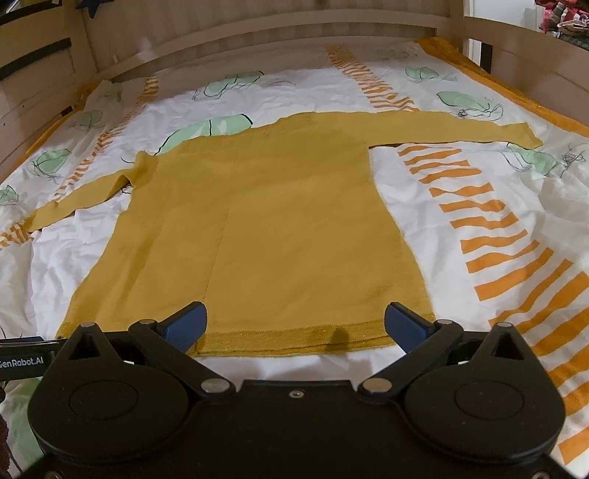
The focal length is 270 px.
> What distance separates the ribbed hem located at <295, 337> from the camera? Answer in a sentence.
The camera sees the ribbed hem located at <295, 337> at a depth of 0.194 m.
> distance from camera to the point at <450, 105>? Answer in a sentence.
From the lens, the point at <450, 105> is about 0.471 m away.
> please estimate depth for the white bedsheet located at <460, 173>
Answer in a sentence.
The photo places the white bedsheet located at <460, 173> at a depth of 0.306 m.
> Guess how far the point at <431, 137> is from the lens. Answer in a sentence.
The point at <431, 137> has a depth from the camera of 0.378 m.
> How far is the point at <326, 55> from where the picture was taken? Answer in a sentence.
The range from the camera to the point at <326, 55> is 0.825 m.
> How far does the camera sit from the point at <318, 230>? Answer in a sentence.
The point at <318, 230> appears at a camera distance of 0.268 m.
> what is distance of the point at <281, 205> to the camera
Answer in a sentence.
The camera depth at the point at <281, 205> is 0.302 m.
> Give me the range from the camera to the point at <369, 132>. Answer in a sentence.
The camera sees the point at <369, 132> at a depth of 0.408 m.
